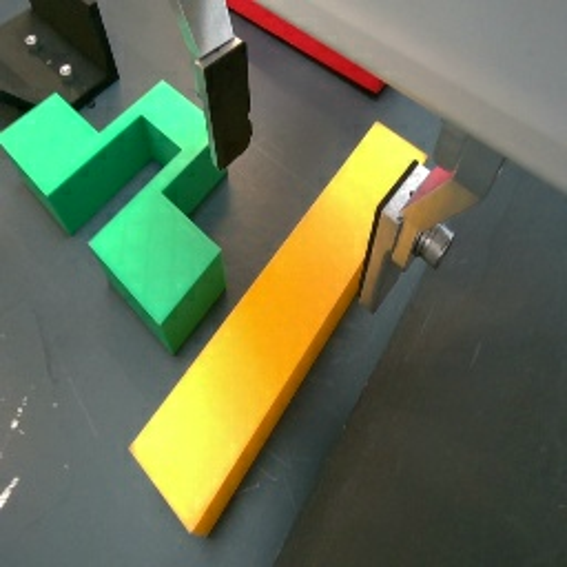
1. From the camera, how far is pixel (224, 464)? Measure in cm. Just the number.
14.1
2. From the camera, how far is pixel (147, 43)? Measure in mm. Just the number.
317
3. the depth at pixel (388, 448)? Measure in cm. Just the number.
15.1
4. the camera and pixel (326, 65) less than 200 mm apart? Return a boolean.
false
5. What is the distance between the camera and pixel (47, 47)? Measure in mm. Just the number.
303
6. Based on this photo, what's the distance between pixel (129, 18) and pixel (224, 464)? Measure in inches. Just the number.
13.2
